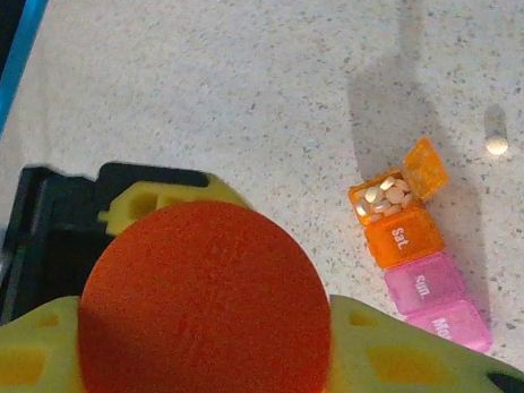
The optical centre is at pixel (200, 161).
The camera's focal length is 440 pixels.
To reach the round white pill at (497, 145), what x, y, z offset in inches should be added to the fingertip position? Axes are the camera's: x right, y up, z backward.
(7.0, 1.8, -6.8)
Please provide the x, y, z coordinates, in inches, of the orange lid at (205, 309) in a frame centered at the closed fingertips of the gripper and aligned with the camera (x right, y up, z backward).
(0.0, 0.4, 0.7)
